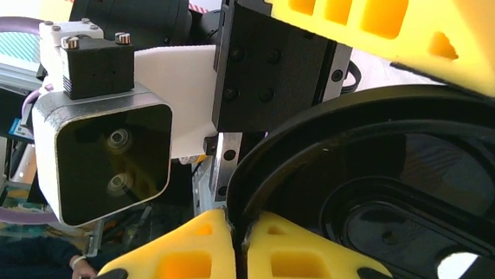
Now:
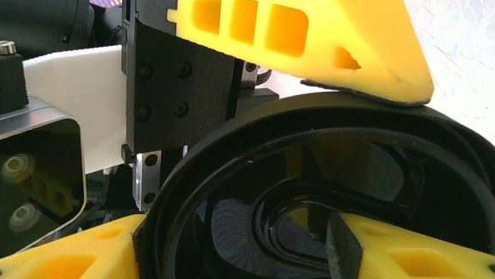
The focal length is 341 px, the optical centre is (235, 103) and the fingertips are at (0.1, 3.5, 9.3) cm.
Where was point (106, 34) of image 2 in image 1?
[201, 37]
